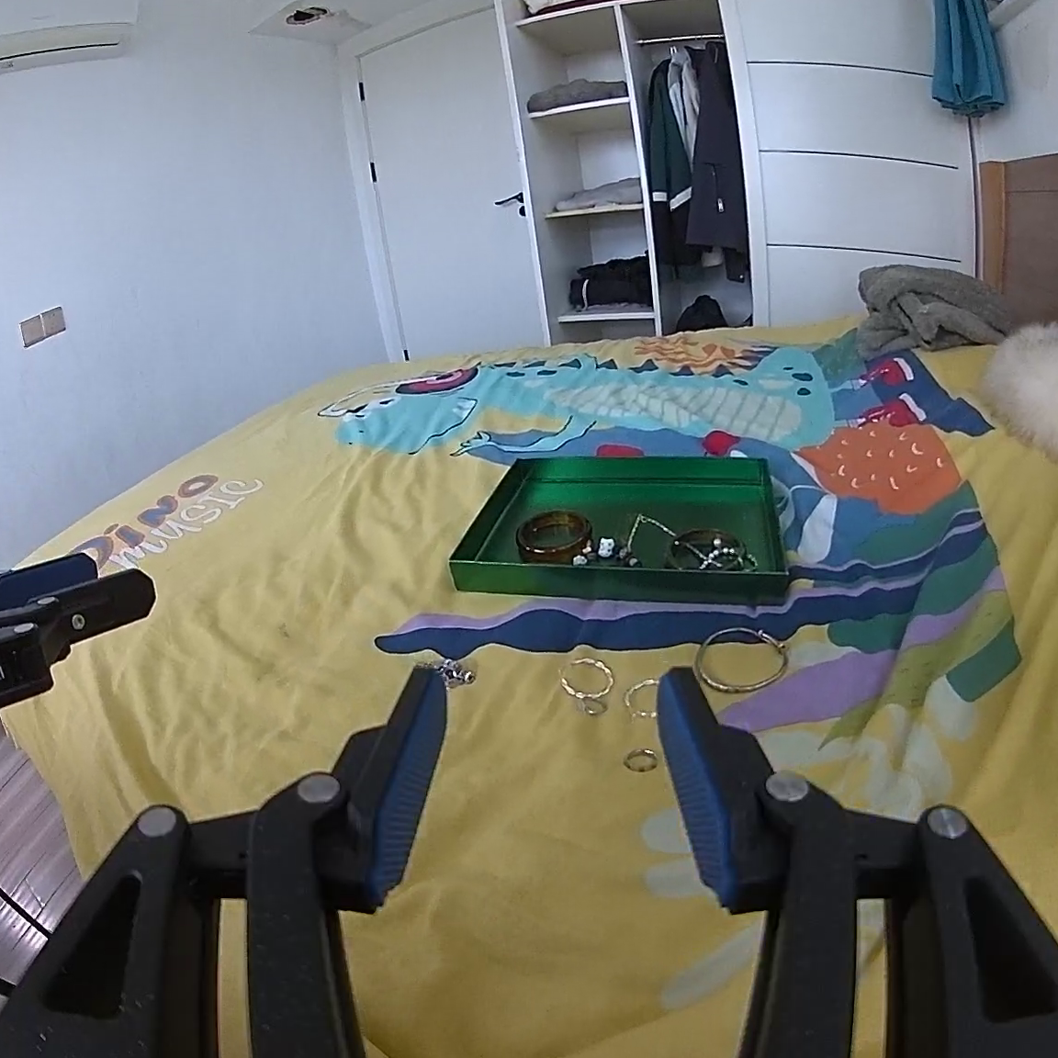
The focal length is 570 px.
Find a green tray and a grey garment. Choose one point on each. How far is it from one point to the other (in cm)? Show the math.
Green tray: pixel (690, 494), depth ~ 62.7 cm
Grey garment: pixel (572, 92), depth ~ 145.9 cm
Gap in the image plane ~ 142.0 cm
Depth gap = 145.9 - 62.7 = 83.2 cm
Straight-line distance = sqrt(gap in the image plane**2 + depth gap**2) = sqrt(142.0**2 + 83.2**2) = 164.6 cm
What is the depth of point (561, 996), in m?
0.215
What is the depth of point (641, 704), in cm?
38.6
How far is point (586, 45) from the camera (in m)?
1.579
